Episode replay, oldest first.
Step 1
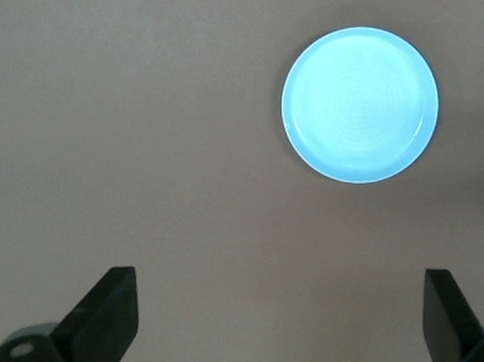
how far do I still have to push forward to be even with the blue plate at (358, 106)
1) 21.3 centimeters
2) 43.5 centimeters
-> 2
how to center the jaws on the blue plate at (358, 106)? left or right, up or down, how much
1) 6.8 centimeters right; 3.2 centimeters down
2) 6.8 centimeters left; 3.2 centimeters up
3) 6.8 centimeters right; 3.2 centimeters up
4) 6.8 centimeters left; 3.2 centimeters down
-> 3
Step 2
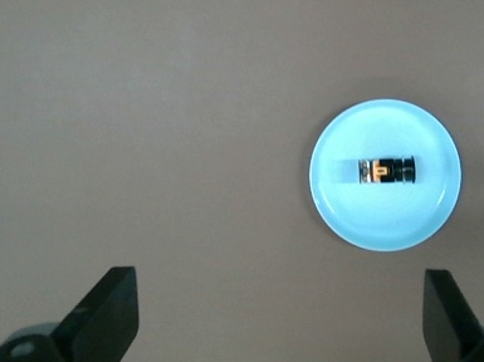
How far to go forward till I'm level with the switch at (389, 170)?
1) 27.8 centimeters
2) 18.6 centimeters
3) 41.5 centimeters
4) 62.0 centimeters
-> 3
